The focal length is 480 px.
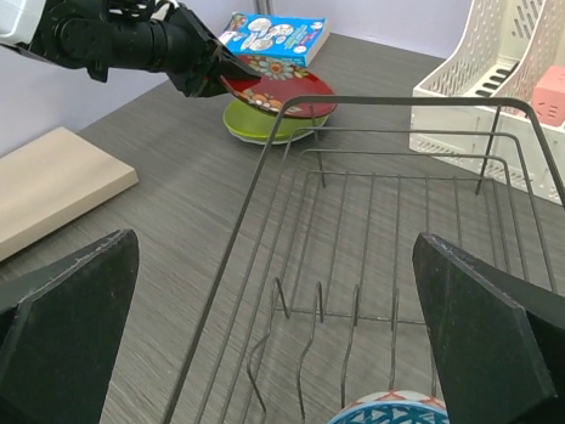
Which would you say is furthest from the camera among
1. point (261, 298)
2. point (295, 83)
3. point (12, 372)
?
point (295, 83)

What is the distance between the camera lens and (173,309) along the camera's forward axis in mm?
474

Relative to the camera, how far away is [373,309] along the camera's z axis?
446mm

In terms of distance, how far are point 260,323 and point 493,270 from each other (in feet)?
1.182

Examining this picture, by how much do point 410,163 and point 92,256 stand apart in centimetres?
51.6

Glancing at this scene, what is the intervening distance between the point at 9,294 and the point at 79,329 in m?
0.021

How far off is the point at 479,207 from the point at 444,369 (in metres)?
0.435

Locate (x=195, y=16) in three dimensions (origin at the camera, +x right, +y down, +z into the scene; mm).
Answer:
(-103, -230, 547)

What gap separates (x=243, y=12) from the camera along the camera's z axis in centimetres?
94.0

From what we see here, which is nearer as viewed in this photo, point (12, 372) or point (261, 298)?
point (12, 372)

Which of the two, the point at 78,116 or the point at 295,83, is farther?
the point at 78,116

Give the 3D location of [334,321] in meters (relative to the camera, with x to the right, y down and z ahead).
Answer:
(0.048, 0.100, 0.441)

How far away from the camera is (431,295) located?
0.435 feet

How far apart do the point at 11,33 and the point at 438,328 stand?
402 mm

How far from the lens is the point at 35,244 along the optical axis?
1.849ft

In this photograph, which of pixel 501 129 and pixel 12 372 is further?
pixel 501 129

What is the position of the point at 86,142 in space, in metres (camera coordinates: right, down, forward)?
(-0.285, -0.101, 0.686)

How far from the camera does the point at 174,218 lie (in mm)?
567

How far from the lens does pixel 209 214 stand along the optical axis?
1.848 ft

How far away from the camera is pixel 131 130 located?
0.719 metres

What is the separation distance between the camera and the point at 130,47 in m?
0.470

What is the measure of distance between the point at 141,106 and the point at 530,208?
585 mm

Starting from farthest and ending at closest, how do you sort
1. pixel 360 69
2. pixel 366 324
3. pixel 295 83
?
pixel 360 69 → pixel 295 83 → pixel 366 324
